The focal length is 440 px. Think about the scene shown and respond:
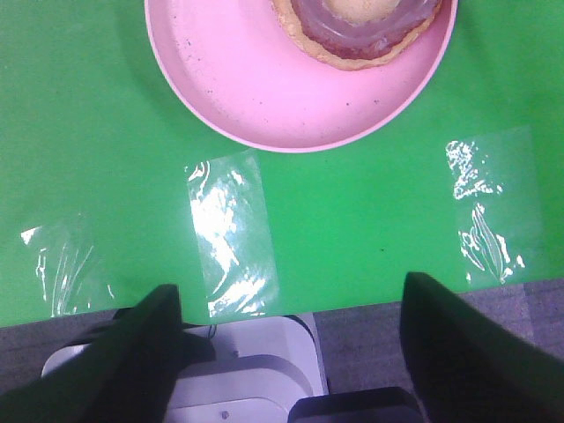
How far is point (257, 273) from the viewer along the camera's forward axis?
0.36 metres

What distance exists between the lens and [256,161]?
1.133ft

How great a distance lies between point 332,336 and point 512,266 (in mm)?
836

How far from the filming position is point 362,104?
325 mm

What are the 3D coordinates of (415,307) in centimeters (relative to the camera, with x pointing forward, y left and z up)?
(10.5, -3.2, -2.7)

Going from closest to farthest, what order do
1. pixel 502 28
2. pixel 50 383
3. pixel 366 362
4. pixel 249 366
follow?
pixel 50 383 < pixel 502 28 < pixel 249 366 < pixel 366 362

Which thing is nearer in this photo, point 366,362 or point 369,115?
point 369,115

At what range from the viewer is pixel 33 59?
35.3 centimetres

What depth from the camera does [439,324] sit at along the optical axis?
0.306ft

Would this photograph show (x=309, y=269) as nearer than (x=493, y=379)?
No

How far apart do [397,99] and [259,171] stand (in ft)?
0.38

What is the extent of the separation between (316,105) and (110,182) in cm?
17.7

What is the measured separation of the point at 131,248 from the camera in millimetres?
365

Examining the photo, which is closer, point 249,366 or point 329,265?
point 329,265

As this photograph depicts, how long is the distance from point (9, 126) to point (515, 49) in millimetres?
393

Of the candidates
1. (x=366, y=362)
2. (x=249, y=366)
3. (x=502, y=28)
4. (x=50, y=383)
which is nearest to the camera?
(x=50, y=383)

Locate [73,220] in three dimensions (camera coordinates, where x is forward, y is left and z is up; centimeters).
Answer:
(36.7, 17.3, -2.0)

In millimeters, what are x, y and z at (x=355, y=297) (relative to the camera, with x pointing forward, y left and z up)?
(350, -58, -80)

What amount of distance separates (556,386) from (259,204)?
0.29 m

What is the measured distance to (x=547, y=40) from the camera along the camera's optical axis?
31.4cm

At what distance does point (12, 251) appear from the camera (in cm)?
37.6

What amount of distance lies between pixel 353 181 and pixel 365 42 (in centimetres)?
10.4

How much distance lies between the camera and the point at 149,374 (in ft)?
0.31
